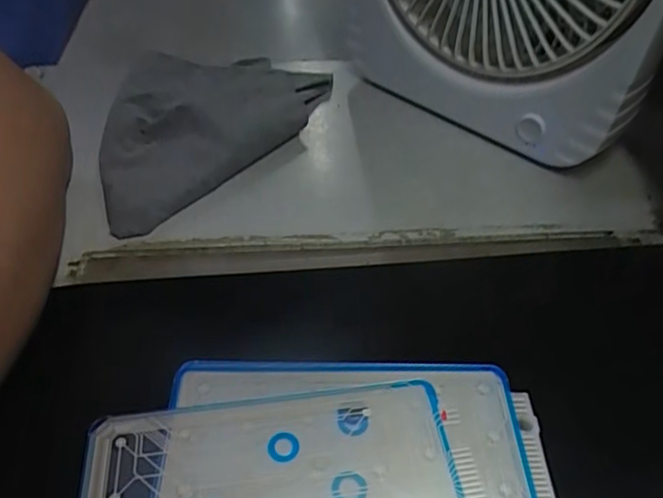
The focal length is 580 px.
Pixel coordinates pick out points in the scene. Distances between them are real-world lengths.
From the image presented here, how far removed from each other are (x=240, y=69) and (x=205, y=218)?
0.13 metres

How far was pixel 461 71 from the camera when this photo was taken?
1.236 ft

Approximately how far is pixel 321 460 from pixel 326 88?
296 mm

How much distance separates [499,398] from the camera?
192mm

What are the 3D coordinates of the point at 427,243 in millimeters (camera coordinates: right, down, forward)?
(50, -3, 307)

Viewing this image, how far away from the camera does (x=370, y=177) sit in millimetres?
362

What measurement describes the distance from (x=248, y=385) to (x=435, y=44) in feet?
0.89

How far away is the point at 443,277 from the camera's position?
0.29m

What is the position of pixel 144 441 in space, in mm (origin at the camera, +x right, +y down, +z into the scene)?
(-57, 58, 178)

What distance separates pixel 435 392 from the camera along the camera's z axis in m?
0.19

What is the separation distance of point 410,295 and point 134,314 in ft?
0.44

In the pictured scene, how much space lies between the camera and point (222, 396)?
189 mm

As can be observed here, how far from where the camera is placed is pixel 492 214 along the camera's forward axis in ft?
1.12

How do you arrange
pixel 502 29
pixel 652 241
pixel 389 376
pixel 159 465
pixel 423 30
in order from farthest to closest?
pixel 423 30, pixel 502 29, pixel 652 241, pixel 389 376, pixel 159 465

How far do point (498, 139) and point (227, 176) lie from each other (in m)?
0.17

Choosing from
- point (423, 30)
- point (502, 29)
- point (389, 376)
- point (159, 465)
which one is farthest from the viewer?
point (423, 30)

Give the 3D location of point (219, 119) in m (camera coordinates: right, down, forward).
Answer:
(-0.067, -0.077, 0.348)

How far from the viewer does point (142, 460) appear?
17.3 cm

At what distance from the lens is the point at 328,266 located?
291 mm

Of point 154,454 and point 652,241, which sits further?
point 652,241

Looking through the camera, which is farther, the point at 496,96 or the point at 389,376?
the point at 496,96

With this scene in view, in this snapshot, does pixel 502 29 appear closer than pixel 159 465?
No

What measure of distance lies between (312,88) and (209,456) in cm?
28.5
